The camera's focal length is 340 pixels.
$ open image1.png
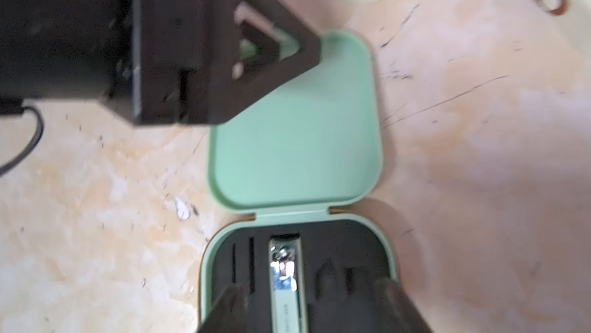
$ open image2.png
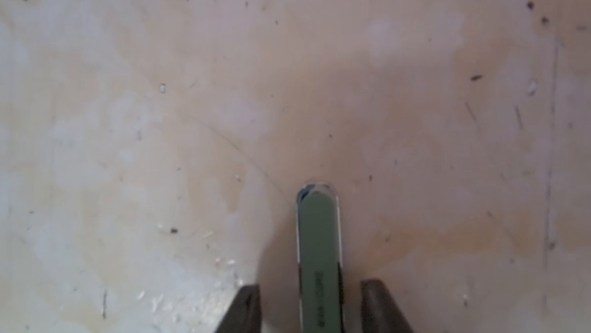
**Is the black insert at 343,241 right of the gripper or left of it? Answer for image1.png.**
The black insert at 343,241? right.

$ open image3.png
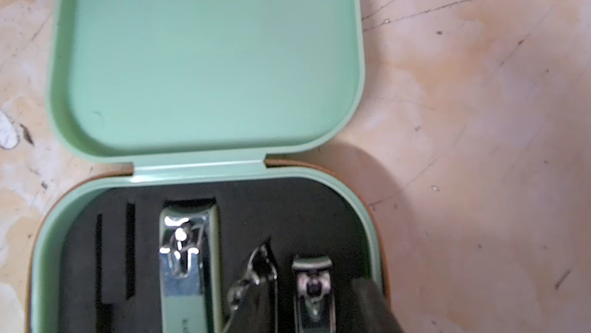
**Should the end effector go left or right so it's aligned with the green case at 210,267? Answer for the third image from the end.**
Left, as far as I can tell.

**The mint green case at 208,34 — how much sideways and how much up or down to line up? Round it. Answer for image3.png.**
Correction is 4 cm left and 6 cm up.

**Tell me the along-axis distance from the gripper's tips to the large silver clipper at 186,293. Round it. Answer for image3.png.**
1 cm along the approach axis.

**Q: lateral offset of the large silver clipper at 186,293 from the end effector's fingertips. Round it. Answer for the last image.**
My estimate is 4 cm left.

